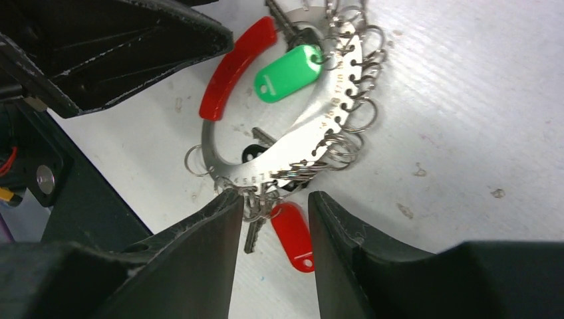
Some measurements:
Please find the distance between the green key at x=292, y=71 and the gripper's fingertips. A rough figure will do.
About 76 mm straight-line.
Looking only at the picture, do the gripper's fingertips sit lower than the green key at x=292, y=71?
Yes.
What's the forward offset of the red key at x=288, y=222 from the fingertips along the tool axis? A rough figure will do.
That'd be 7 mm.
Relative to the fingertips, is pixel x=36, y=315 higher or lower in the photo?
In the photo, pixel x=36, y=315 appears lower than the fingertips.
